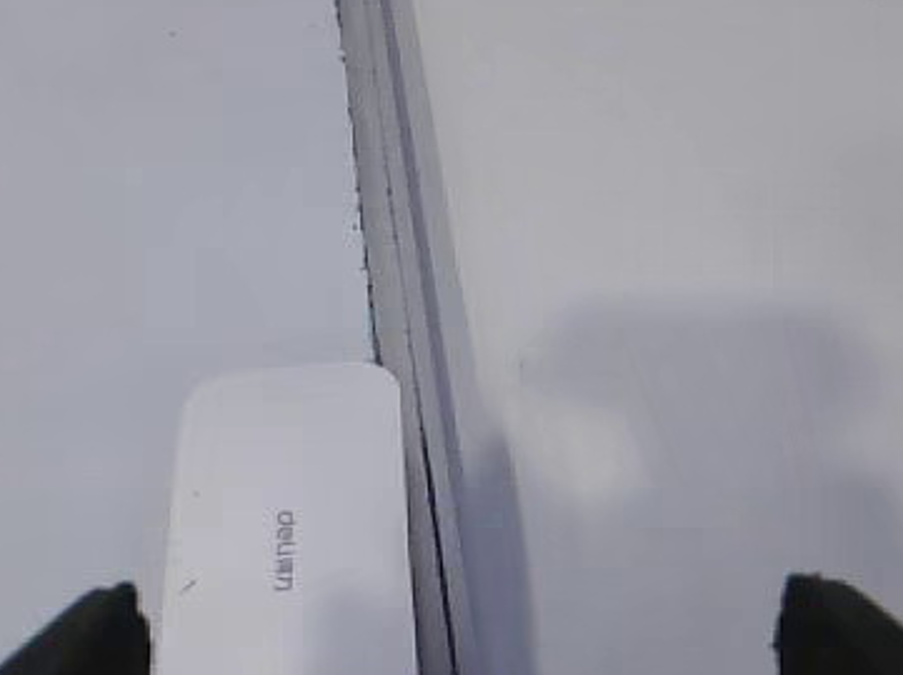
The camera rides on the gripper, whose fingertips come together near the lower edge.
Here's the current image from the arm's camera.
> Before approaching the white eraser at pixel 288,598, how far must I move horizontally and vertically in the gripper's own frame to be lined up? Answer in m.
You'd move 0.038 meters to the left and 0.093 meters down.
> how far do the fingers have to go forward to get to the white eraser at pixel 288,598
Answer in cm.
About 15.2 centimeters.
